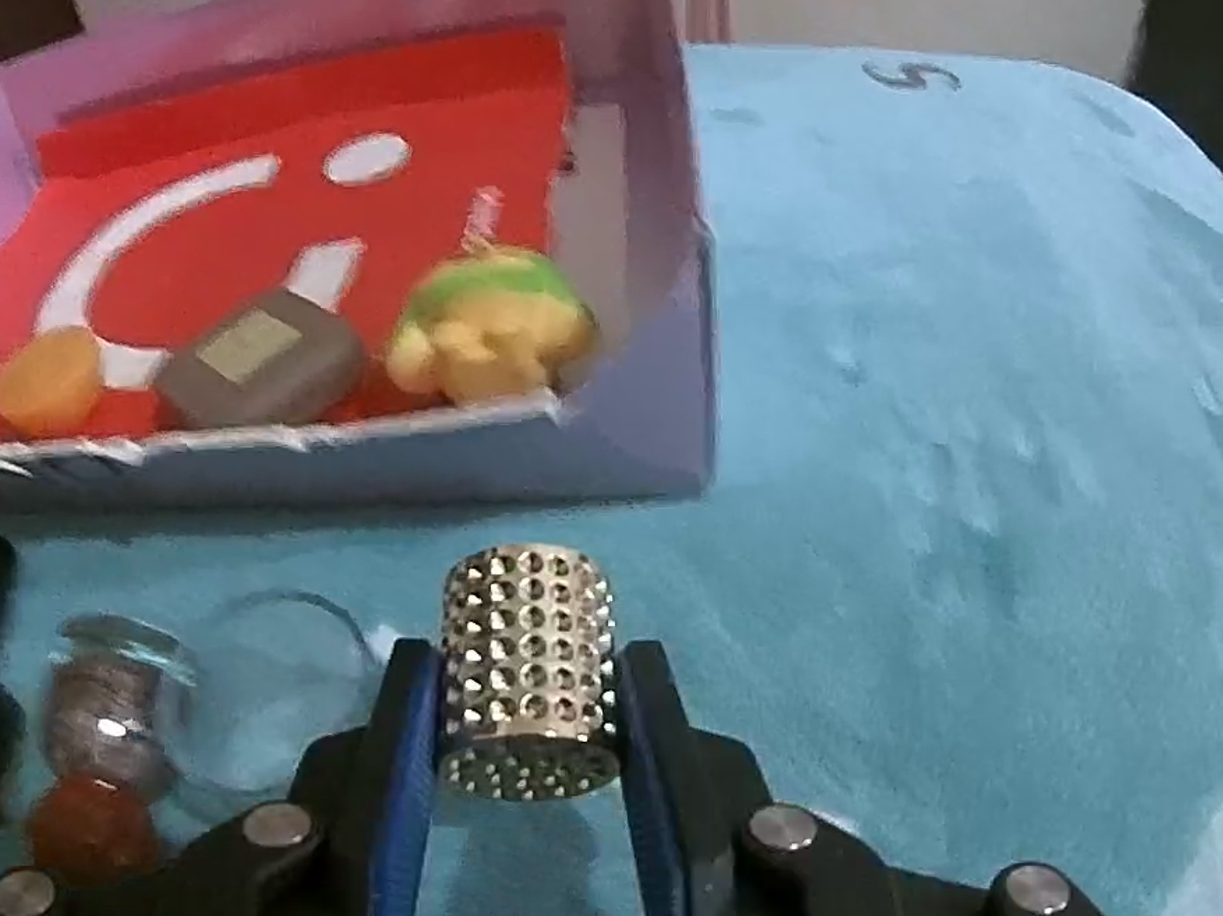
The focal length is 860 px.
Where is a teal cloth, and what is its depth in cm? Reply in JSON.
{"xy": [1067, 550], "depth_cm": 15.6}
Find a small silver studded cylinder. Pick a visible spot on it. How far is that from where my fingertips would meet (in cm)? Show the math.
Where the fingertips would meet: at (530, 686), depth ≈ 12.9 cm
Small silver studded cylinder: at (525, 612), depth ≈ 11.7 cm
Forward = object depth - fingertip depth = 11.7 - 12.9 = -1.2 cm
Right of the fingertips ≈ -0.1 cm
Down from the fingertips ≈ -1.4 cm
Total distance = sqrt(forward^2 + right^2 + down^2) = sqrt((-1.2)^2 + (-0.1)^2 + (-1.4)^2) = 1.8 cm
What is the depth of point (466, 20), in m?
0.309
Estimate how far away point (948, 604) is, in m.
0.154
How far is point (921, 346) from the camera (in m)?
0.205
